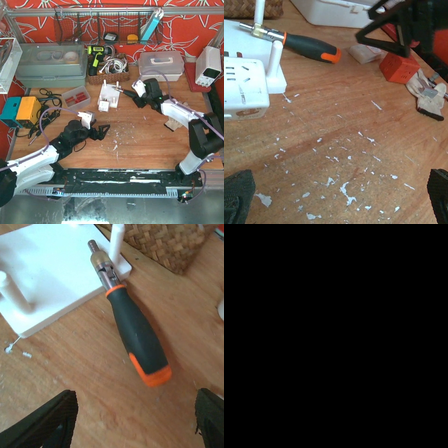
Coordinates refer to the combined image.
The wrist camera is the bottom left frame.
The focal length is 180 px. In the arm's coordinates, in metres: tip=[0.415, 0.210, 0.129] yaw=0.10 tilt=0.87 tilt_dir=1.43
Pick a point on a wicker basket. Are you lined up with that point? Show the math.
Wicker basket: at (169, 243)
Spot straight below the gripper: (110, 401)
Gap right in the image: about 0.058 m
Gap up in the image: about 0.184 m
Image right, in the arm's axes = (cos(yaw), sin(yaw)) = (cos(0.10), sin(0.10)) = (0.995, 0.100)
Image up, in the arm's axes = (-sin(yaw), cos(yaw)) = (-0.100, 0.995)
Move = gap right * image right + gap up * image up = 0.058 * (0.995, 0.100) + 0.184 * (-0.100, 0.995) = (0.039, 0.189) m
New position = tip + move = (0.415, 0.210) + (0.039, 0.189) = (0.454, 0.399) m
Length of the move = sqrt(0.039^2 + 0.189^2) = 0.193 m
Lined up (within 0.02 m)? 0.193 >= 0.02, so no
